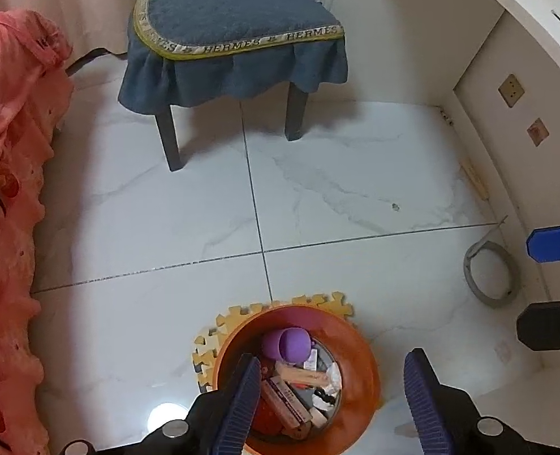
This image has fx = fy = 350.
What's the camera's distance to the purple cup located at [288, 343] (meters)?
0.637 m.
Judging by depth only, is the trash located at [296, 378] nearer to the viewer than the floor located at [332, 207]?
Yes.
Range to the chair located at [231, 33] (meters)?
0.617 m.
Compute the depth of the surface at [370, 268] in camera coordinates. [meters]
0.855 m.
